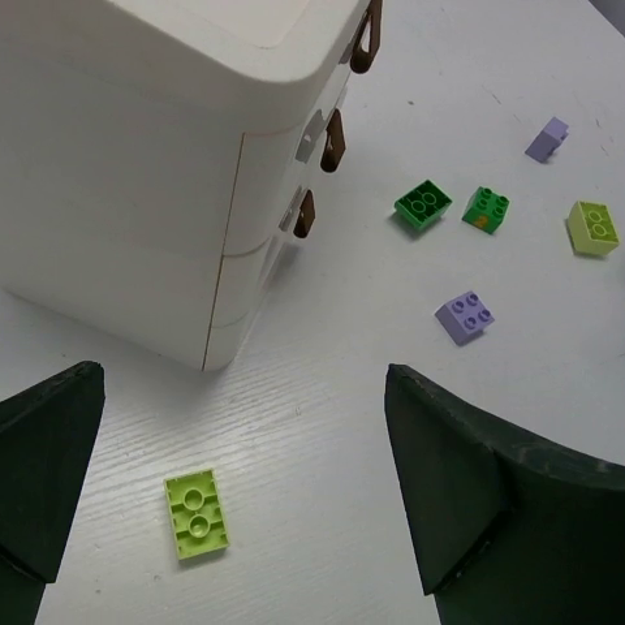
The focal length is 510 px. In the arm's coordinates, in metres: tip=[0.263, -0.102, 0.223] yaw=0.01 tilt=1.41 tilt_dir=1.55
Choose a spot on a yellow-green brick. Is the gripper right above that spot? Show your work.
Yellow-green brick: pixel (198, 517)
Going straight down, the gripper lands at: (196, 498)
Gap right in the image ≈ 0.003 m
Gap up in the image ≈ -0.011 m
Image right, in the arm's axes = (cos(yaw), sin(yaw)) = (cos(0.01), sin(0.01)) = (1.000, 0.010)
Image up, in the arm's axes = (-sin(yaw), cos(yaw)) = (-0.010, 1.000)
Move = gap right * image right + gap up * image up = 0.003 * (1.000, 0.010) + (-0.011) * (-0.010, 1.000) = (0.003, -0.011) m
Goal = tip + move = (0.263, -0.102) + (0.003, -0.011) = (0.266, -0.113) m
Length of the move = sqrt(0.003^2 + (-0.011)^2) = 0.011 m
Lined up (within 0.02 m)? 0.011 < 0.02, so yes
